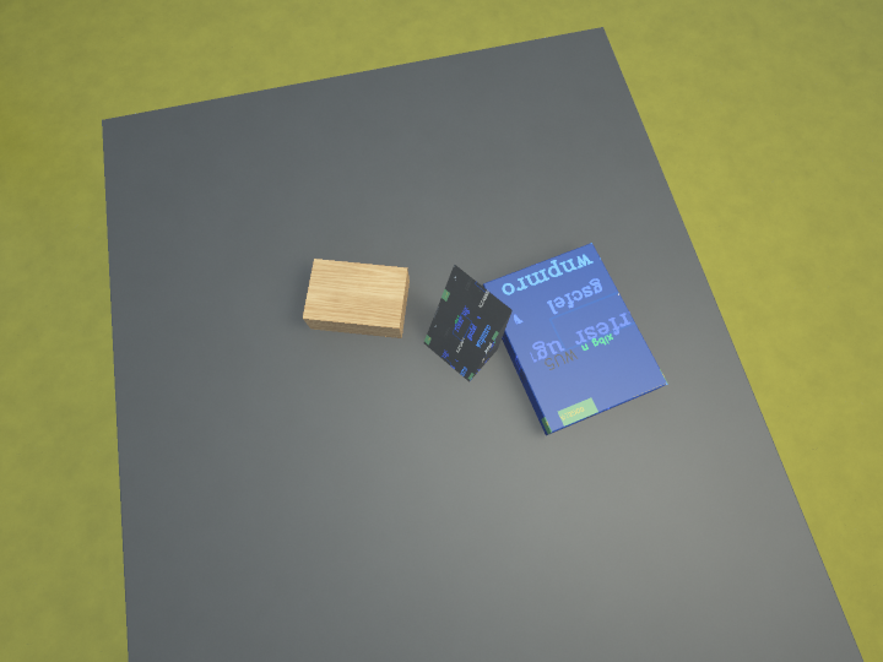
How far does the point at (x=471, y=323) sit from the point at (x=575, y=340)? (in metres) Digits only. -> 0.098
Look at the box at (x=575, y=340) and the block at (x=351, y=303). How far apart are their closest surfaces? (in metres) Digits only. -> 0.066
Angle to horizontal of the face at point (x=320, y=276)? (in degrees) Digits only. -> 0
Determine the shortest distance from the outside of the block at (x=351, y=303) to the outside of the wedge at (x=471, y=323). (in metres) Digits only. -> 0.020
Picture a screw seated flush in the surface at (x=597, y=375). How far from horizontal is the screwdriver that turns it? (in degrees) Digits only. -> 90
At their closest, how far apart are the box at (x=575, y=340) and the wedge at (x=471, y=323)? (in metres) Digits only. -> 0.007
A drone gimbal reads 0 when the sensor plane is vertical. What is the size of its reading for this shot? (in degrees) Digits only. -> 73
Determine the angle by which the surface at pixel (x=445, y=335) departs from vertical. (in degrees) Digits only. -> 20
